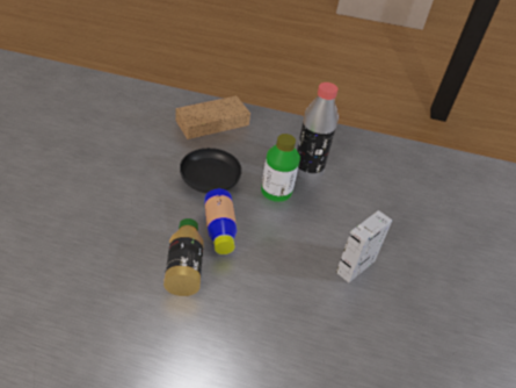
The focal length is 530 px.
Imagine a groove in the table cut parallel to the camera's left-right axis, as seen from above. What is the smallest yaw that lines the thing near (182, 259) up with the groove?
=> 89 deg
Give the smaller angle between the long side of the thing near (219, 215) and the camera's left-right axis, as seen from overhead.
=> 81 deg
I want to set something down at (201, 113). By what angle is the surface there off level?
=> 0 deg
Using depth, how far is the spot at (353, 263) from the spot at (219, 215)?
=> 20.7 cm
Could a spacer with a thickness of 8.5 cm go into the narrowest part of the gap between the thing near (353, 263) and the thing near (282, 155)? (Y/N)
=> Y
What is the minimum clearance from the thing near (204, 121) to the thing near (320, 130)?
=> 13.1 cm
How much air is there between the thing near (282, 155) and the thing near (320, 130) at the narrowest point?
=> 3.2 cm
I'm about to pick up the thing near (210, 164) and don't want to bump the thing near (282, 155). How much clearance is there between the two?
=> 3.8 cm
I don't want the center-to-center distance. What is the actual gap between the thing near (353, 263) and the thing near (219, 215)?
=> 15.6 cm
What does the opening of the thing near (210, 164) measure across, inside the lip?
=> 10.5 cm
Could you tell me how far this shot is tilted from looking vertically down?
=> 46 deg
